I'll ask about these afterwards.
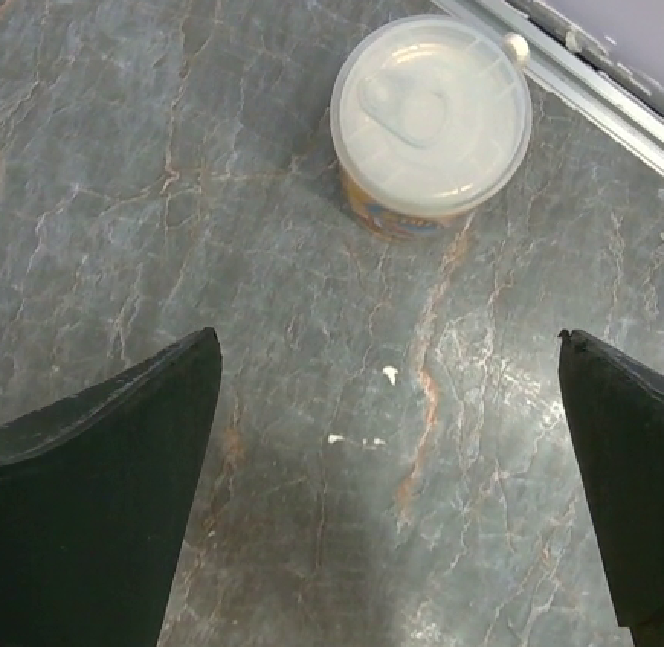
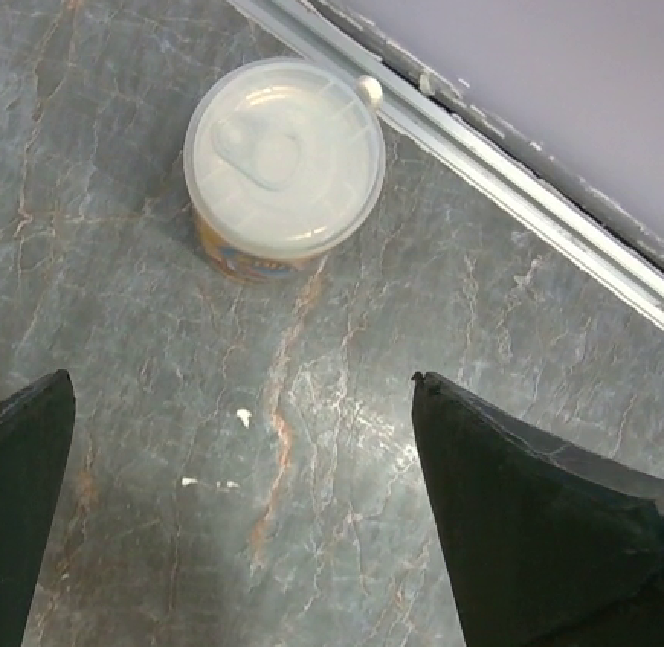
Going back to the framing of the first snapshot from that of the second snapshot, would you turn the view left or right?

Left

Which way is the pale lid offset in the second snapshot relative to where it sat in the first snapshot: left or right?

Left

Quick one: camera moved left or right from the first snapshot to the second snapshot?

Right

